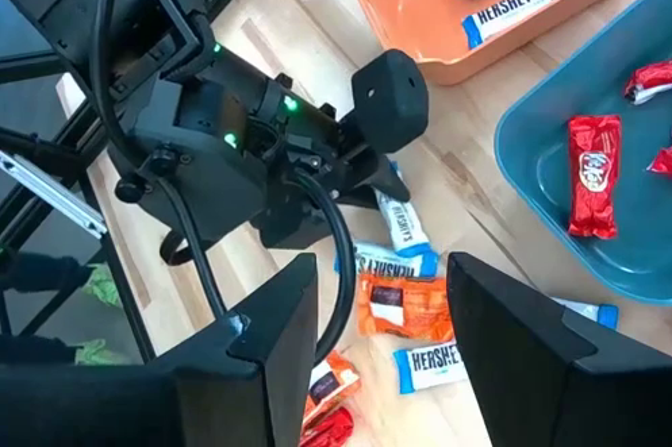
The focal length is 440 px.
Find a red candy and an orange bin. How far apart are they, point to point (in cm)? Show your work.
Red candy: pixel (592, 130), depth ~ 31.1 cm
Orange bin: pixel (413, 2), depth ~ 41.4 cm
Offset in the image plane ~ 18.0 cm
Depth offset = 41.4 - 31.1 = 10.3 cm
Distance = sqrt(offset in the image plane**2 + depth offset**2) = sqrt(18.0**2 + 10.3**2) = 20.7 cm
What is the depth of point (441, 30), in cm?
39.6
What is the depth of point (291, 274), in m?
0.089
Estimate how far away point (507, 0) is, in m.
0.363
